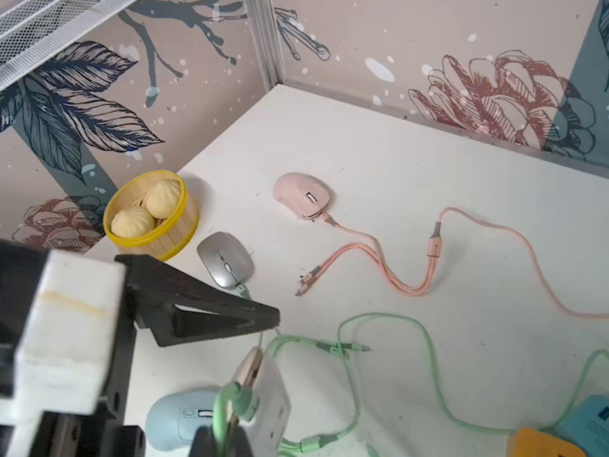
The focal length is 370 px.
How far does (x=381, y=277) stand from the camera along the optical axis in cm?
53.8

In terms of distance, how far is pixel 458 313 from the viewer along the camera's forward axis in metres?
0.495

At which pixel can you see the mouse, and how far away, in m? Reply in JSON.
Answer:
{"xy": [177, 421], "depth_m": 0.413}

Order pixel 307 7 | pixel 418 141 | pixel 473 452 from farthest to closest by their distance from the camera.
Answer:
pixel 307 7, pixel 418 141, pixel 473 452

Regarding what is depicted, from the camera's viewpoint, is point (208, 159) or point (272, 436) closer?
point (272, 436)

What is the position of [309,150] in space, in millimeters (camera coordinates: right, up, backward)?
(3, 136, -720)

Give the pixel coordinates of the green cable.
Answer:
[220,436]

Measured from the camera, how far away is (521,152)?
65.7 cm

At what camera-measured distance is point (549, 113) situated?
2.052ft

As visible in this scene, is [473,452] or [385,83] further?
[385,83]

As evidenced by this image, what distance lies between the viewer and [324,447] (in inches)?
16.48

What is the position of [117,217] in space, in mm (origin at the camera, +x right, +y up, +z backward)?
(-323, 18, -589)

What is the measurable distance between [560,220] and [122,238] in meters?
0.618

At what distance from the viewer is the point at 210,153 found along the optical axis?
768 millimetres

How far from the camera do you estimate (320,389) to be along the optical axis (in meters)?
0.456

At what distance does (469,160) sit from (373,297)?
0.880 feet

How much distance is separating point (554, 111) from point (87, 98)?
2.418 feet

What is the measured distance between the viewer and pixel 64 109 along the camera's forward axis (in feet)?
1.920

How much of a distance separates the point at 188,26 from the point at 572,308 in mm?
728
